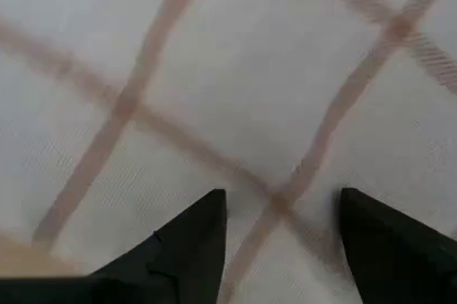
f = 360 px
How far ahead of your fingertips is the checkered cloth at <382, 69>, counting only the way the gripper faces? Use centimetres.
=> 1.6 centimetres.
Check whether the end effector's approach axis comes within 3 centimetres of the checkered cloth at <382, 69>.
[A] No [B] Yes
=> A
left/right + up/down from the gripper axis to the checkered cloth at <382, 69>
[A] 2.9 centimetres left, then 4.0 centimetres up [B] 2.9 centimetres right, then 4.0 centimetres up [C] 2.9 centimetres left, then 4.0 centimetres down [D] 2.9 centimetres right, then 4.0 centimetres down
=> B
